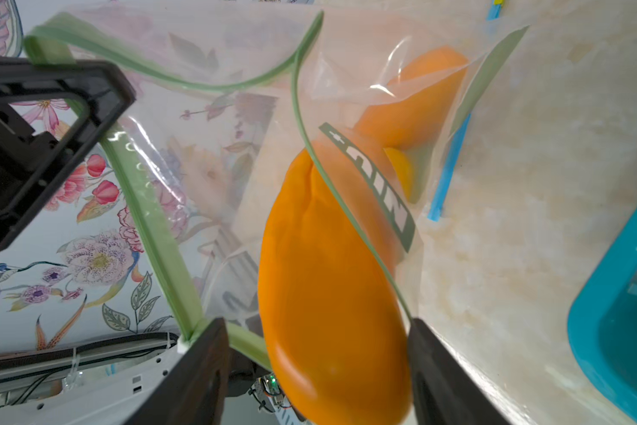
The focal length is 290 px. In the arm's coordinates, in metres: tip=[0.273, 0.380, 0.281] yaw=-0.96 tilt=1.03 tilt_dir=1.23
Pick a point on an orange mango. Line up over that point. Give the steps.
Orange mango: pixel (330, 306)
Spot straight below the gripper: (323, 339)
Error right in the picture ≈ 0.002 m
Error up in the picture ≈ 0.010 m
Picture right, in the arm's axes = (cos(yaw), sin(yaw)) = (cos(-0.96), sin(-0.96)) = (0.574, -0.819)
Picture up, in the arm's axes = (-sin(yaw), cos(yaw)) = (0.819, 0.574)
Move = error right × picture right + error up × picture up = 0.002 × (0.574, -0.819) + 0.010 × (0.819, 0.574) = (0.009, 0.004) m
Goal = tip + move = (0.273, 0.380) + (0.009, 0.004) = (0.282, 0.384) m
Length of the move = √(0.009² + 0.004²) = 0.010 m
Lined up to begin with (within 0.02 m)? 0.010 < 0.02, so yes
